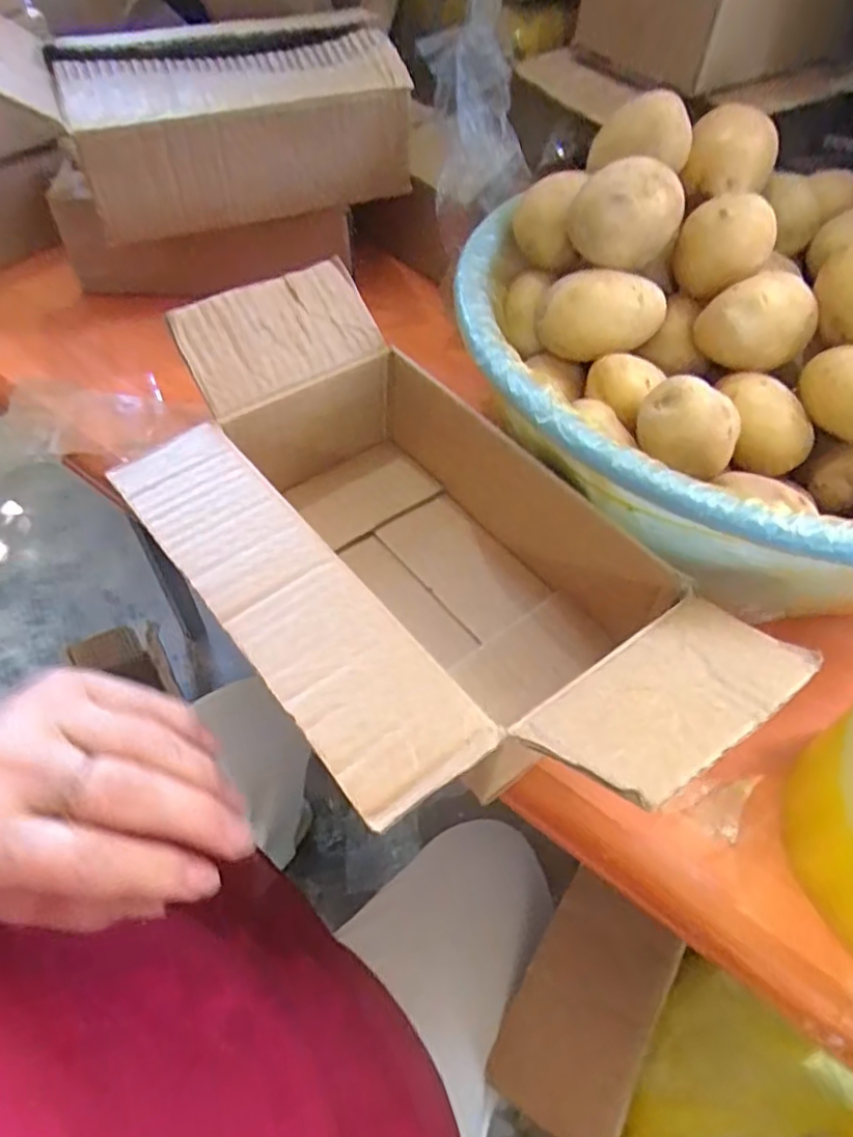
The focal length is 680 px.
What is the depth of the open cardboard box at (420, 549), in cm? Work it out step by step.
Edges: (172, 318), (716, 762)
Physical size ≈ 31.9 cm
Size in pixels = sqrt((716 - 172)^2 + (762 - 318)^2) = 702 px
Depth = focal length * physical size / size in pixels = 680 * 31.9 / 702 = 30.9 cm
